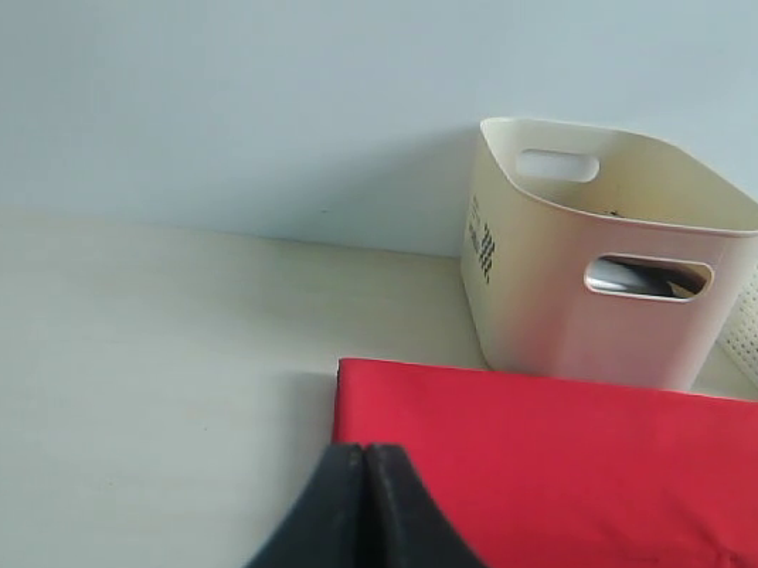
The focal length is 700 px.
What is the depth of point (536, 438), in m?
0.421
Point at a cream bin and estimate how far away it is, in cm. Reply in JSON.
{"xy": [580, 310], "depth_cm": 46.2}
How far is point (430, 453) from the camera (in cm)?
39.9
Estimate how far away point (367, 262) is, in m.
0.663
